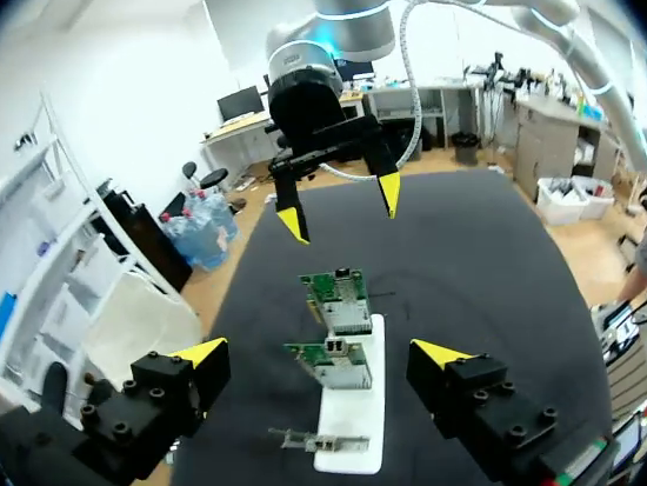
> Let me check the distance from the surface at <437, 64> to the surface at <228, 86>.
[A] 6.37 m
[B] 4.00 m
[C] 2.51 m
[C]
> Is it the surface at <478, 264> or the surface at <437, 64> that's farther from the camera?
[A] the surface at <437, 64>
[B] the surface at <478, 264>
[A]
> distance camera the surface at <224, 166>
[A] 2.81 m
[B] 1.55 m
[A]
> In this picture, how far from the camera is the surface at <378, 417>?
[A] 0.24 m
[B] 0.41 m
[A]
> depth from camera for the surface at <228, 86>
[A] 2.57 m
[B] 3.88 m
[A]
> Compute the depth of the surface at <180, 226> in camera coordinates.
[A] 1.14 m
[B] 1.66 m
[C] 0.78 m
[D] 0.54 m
[B]
